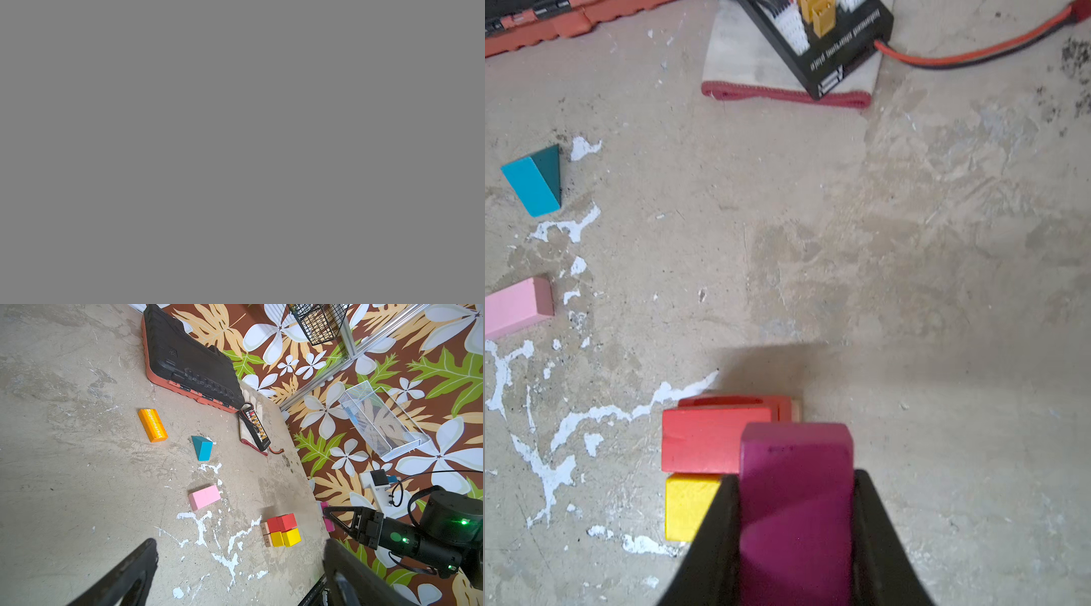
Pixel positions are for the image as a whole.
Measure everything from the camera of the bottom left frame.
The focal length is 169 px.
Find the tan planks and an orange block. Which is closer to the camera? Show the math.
Tan planks: pixel (265, 535), depth: about 40.3 cm
Orange block: pixel (152, 425), depth: about 30.0 cm
Compare the depths: 30.0 < 40.3
Closer: orange block
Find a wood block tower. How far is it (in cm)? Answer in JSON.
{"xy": [285, 528], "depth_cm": 38.1}
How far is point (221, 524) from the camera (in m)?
0.33
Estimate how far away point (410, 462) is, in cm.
60.4
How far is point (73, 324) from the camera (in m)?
0.29
